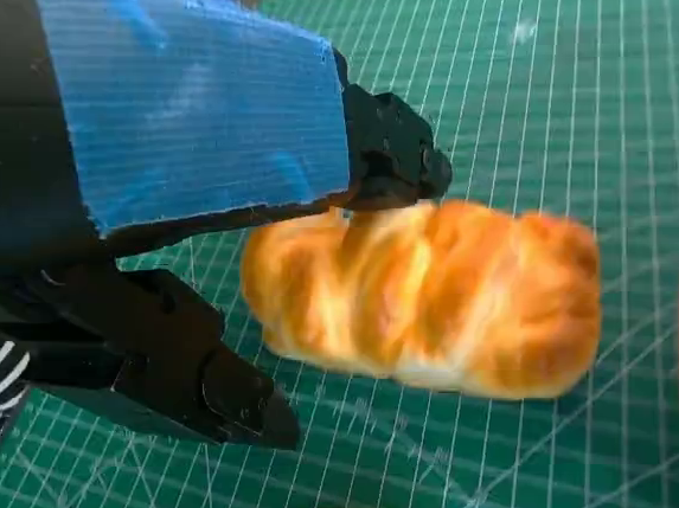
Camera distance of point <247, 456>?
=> 16 centimeters.
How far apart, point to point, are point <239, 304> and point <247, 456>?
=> roughly 6 centimeters
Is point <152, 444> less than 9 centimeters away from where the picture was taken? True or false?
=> False.
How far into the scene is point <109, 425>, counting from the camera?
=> Maybe 18 centimeters.
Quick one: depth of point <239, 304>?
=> I'd estimate 19 centimeters.
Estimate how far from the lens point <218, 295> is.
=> Depth: 20 centimeters.
